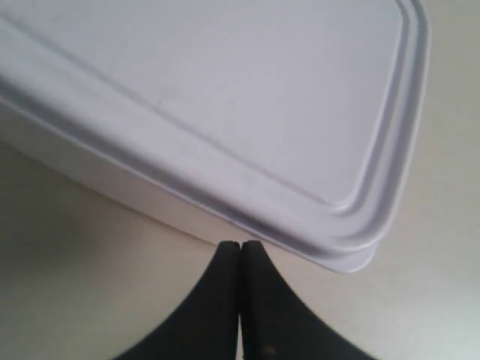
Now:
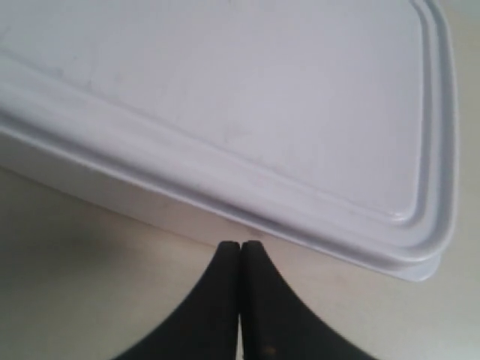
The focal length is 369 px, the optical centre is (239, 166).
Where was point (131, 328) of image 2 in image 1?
out of view
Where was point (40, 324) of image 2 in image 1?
out of view
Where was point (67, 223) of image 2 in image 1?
out of view
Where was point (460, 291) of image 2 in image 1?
[474, 56]
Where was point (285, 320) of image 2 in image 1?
on the gripper
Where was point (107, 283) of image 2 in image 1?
out of view
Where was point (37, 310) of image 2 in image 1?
out of view
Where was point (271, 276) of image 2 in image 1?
on the gripper
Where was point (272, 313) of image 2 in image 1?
on the gripper
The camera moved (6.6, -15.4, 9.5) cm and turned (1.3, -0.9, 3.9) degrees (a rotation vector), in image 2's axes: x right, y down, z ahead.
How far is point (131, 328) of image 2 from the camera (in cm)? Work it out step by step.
In image 1: out of view, so can't triangulate
Depth by eye ≈ 13.0 cm
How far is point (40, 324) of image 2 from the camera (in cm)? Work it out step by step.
In image 1: out of view, so can't triangulate
Depth by eye ≈ 12.1 cm
